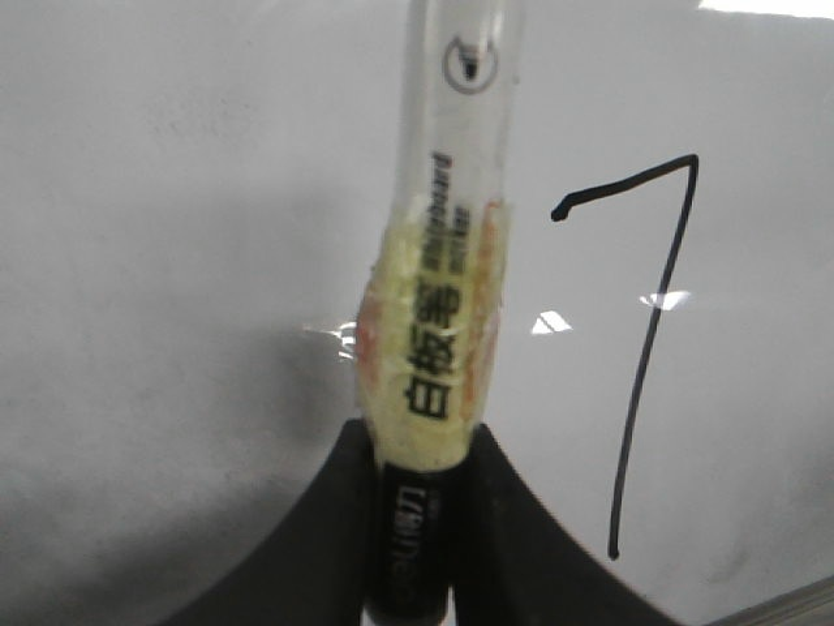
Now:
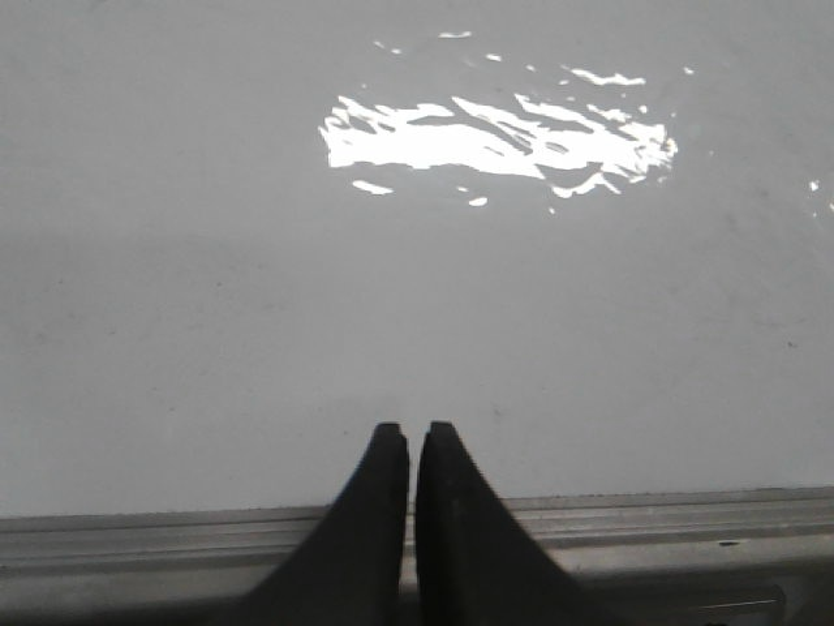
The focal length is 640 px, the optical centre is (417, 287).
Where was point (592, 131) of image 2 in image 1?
out of view
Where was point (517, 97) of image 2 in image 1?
out of view
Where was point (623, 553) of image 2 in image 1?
out of view
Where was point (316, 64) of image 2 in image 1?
out of view
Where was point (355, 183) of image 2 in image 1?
out of view
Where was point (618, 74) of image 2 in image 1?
out of view
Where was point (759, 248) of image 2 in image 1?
out of view
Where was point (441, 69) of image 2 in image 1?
out of view
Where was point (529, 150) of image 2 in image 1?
out of view
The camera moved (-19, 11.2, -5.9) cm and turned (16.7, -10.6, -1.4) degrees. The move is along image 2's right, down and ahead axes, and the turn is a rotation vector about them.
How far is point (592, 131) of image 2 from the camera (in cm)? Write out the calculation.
In image 1: out of view, so can't triangulate
Estimated depth ≈ 18.7 cm
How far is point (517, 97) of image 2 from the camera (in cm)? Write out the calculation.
In image 1: out of view, so can't triangulate
Estimated depth ≈ 18.5 cm
